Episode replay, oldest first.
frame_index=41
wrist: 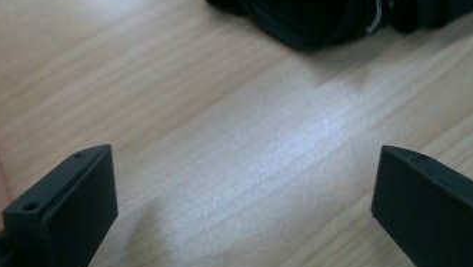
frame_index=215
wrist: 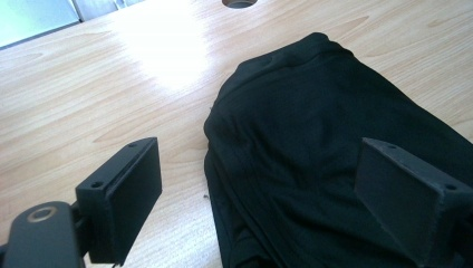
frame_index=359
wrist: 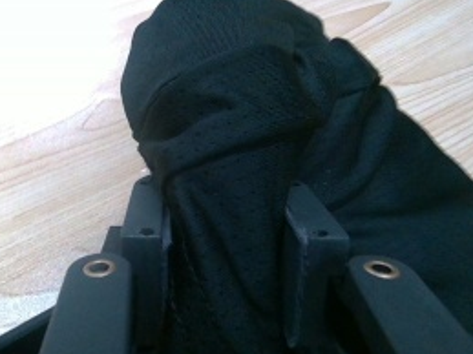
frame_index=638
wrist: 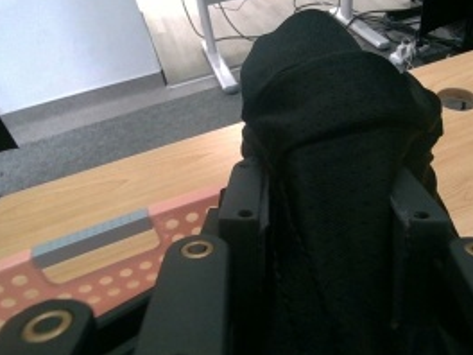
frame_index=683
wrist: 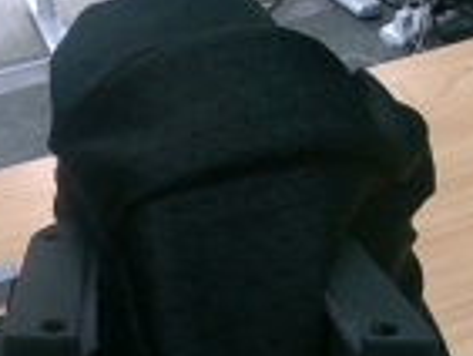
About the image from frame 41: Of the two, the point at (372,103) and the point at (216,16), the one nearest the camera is the point at (372,103).
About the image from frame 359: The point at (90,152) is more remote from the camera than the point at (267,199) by 3 inches.
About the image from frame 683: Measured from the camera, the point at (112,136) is 4 inches away.
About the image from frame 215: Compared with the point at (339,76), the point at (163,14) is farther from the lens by 6 inches.
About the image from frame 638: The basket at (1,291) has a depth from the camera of 11 inches.
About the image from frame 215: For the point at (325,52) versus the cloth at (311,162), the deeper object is the point at (325,52).
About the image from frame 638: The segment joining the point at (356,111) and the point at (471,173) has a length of 14 inches.
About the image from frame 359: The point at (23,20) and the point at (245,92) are 7 inches apart.
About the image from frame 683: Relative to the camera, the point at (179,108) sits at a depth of 4 inches.
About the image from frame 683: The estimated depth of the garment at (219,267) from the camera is 3 inches.
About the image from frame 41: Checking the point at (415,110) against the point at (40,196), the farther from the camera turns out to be the point at (415,110).
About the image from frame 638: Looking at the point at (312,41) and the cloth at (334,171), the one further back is the point at (312,41).
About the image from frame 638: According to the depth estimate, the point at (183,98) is 70 inches from the camera.
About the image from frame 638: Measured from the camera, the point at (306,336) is 3 inches away.
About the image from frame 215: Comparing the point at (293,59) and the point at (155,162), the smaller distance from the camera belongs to the point at (155,162).
